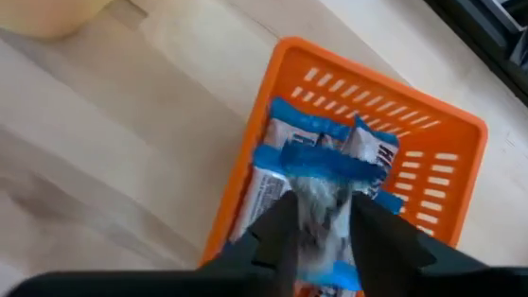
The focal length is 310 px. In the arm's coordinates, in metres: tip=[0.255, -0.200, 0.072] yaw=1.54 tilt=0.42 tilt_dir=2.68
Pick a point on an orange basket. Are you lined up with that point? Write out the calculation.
Orange basket: at (331, 87)
Where the gripper would land: (294, 189)
Offset right in the image ≈ 0.012 m
Offset up in the image ≈ 0.053 m
Image right, in the arm's axes = (cos(yaw), sin(yaw)) = (cos(1.54), sin(1.54)) = (0.031, 1.000)
Image up, in the arm's axes = (-sin(yaw), cos(yaw)) = (-1.000, 0.031)
Move = offset right × image right + offset up × image up = 0.012 × (0.031, 1.000) + 0.053 × (-1.000, 0.031) = (-0.053, 0.014) m
Target = tip + move = (0.255, -0.200) + (-0.053, 0.014) = (0.202, -0.186) m
Distance to move = √((-0.053)² + 0.014²) = 0.055 m
Lined up (within 0.02 m)? 0.055 ≥ 0.02, so no
